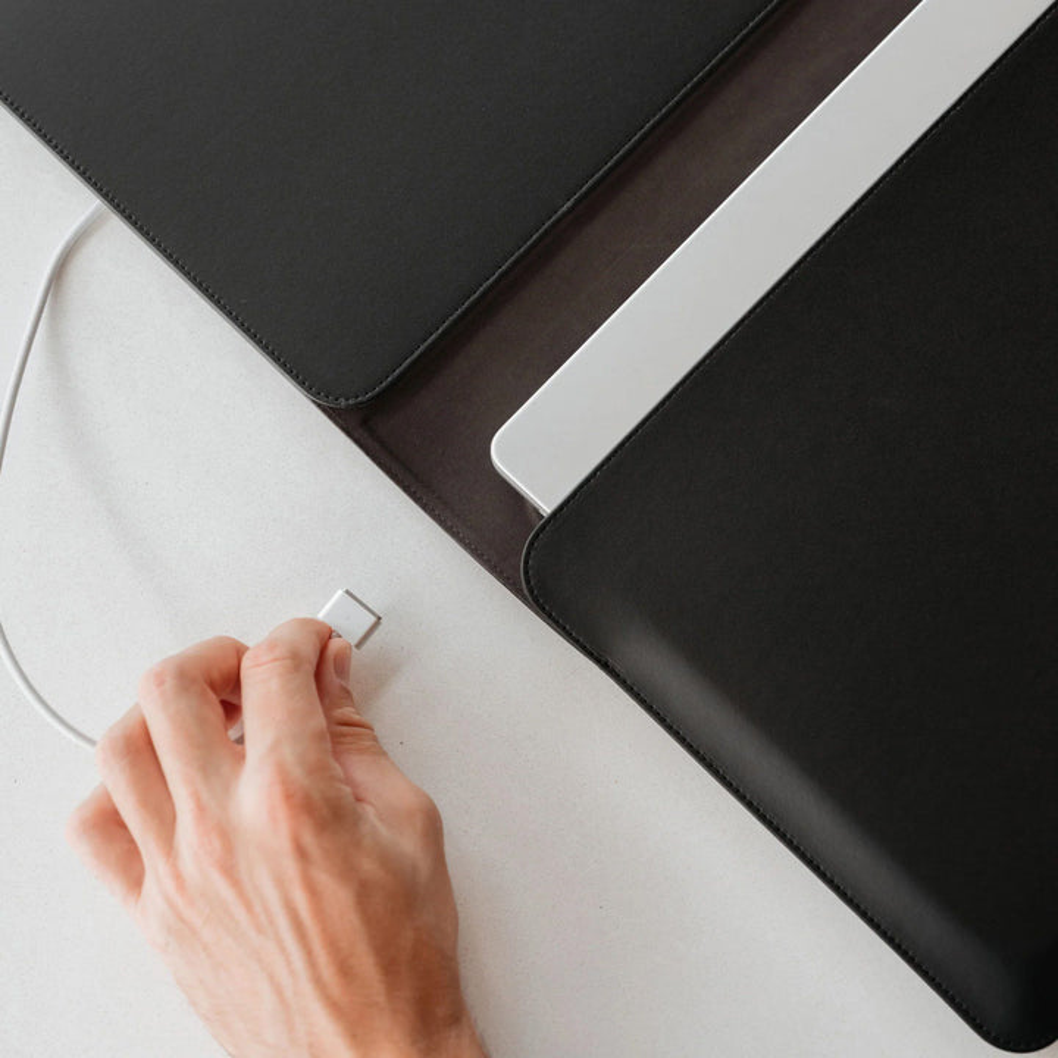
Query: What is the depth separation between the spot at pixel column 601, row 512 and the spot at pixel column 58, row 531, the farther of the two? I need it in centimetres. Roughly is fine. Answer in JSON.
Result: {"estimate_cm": 7}
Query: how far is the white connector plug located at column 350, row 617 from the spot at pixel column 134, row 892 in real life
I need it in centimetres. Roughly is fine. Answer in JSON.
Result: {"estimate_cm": 10}
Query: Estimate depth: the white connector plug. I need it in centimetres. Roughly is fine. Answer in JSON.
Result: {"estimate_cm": 47}
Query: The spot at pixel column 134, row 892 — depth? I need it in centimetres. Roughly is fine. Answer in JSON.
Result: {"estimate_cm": 45}
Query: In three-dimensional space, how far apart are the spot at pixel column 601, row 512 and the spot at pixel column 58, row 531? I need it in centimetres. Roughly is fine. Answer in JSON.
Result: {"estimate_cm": 18}
